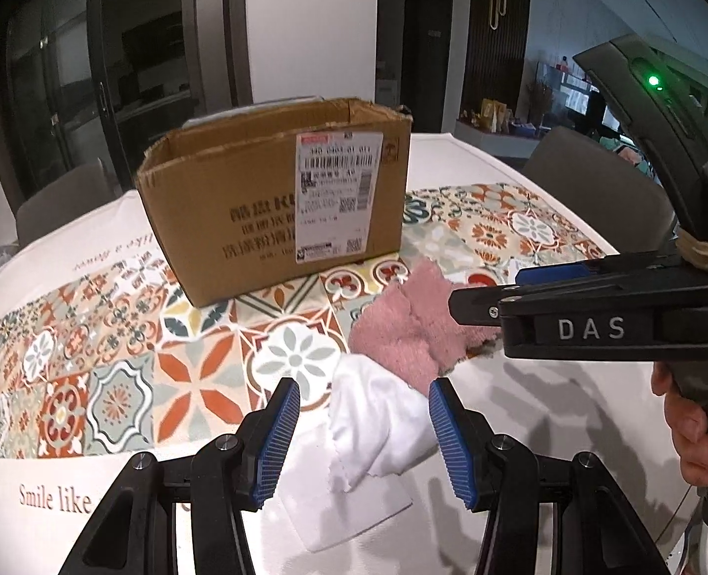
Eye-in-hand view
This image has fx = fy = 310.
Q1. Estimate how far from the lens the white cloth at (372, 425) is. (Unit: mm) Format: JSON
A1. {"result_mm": 192}

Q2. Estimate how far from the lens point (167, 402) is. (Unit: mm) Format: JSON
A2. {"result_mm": 207}

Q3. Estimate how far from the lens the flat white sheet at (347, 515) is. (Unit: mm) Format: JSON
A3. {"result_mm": 153}

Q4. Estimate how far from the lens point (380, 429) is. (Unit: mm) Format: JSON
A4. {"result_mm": 191}

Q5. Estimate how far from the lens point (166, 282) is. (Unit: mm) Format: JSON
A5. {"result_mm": 312}

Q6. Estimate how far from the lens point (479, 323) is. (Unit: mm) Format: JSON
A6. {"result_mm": 134}

